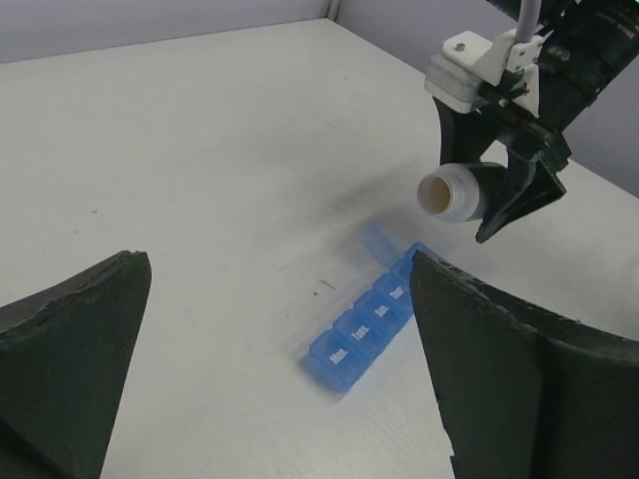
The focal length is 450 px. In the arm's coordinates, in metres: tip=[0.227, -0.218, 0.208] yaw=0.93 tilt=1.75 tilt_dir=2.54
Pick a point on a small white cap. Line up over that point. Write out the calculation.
Small white cap: at (448, 194)
Where the gripper would land: (215, 473)
Error right in the image ≈ 0.154 m
Error up in the image ≈ 0.180 m
Image right, in the arm's axes = (cos(yaw), sin(yaw)) = (cos(0.93), sin(0.93)) = (0.598, 0.802)
Image up, in the arm's axes = (-sin(yaw), cos(yaw)) = (-0.802, 0.598)
Move = error right × image right + error up × image up = 0.154 × (0.598, 0.802) + 0.180 × (-0.802, 0.598) = (-0.052, 0.231) m
New position = tip + move = (0.227, -0.218) + (-0.052, 0.231) = (0.175, 0.013) m
Distance to move = √((-0.052)² + 0.231²) = 0.237 m
Lined up before the move (within 0.02 m)? 0.237 ≥ 0.02, so no
